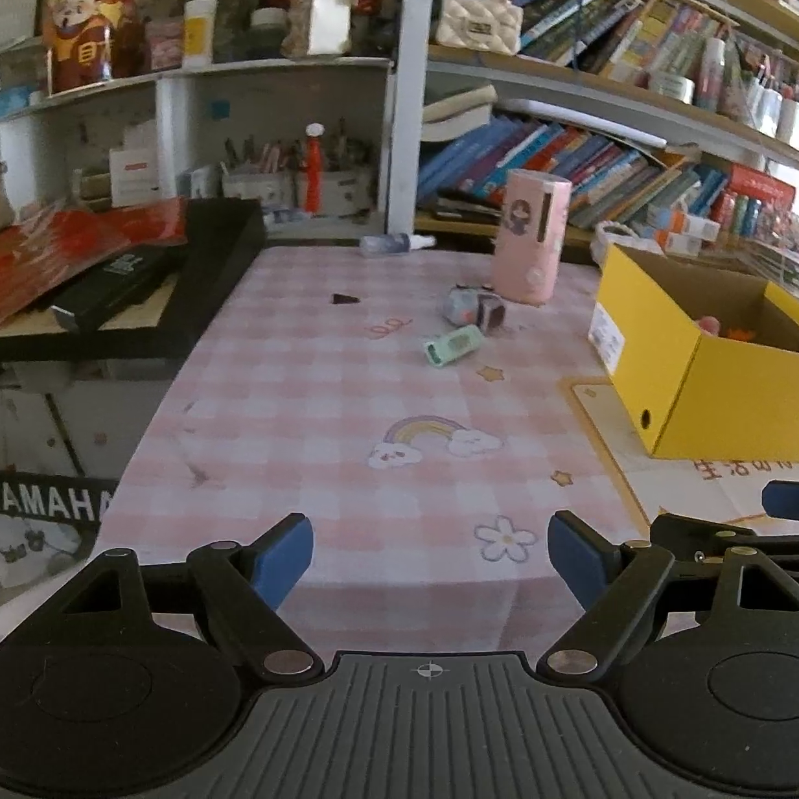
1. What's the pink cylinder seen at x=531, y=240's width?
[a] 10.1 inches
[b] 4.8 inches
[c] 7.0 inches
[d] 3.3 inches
d
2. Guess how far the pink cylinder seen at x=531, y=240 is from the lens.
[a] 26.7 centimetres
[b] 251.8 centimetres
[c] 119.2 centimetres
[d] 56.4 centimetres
d
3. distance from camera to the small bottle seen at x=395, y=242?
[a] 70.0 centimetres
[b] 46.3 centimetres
a
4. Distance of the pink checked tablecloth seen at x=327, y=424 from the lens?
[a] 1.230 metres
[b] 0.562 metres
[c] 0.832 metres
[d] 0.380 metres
d
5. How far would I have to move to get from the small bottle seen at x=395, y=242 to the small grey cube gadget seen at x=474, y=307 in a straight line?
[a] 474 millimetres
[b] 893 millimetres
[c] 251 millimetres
c
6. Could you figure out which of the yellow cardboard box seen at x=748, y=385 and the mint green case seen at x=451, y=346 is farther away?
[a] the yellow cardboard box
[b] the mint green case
b
